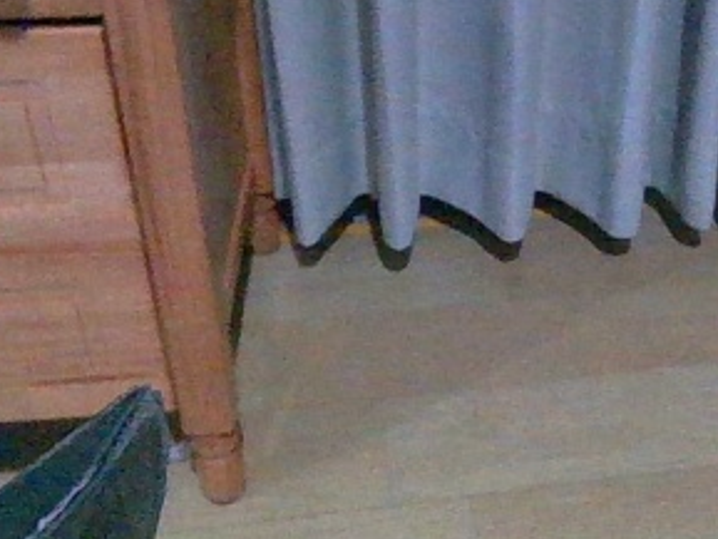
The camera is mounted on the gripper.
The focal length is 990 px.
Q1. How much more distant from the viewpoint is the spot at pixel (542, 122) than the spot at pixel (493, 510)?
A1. Approximately 130mm.

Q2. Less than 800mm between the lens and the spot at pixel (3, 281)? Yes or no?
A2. Yes.

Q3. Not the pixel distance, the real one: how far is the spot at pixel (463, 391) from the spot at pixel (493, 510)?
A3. Approximately 151mm.

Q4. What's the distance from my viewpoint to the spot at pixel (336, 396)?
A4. Approximately 954mm.

